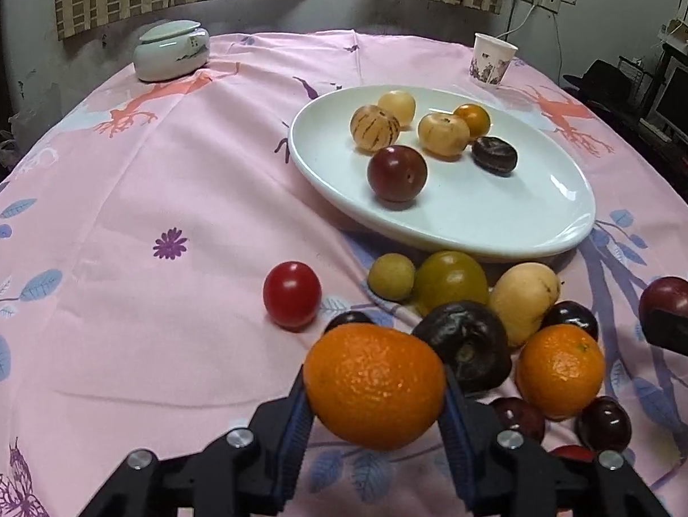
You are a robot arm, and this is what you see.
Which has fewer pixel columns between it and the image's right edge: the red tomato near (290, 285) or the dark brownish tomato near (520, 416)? the dark brownish tomato
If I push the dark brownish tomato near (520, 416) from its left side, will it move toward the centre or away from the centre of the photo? away from the centre
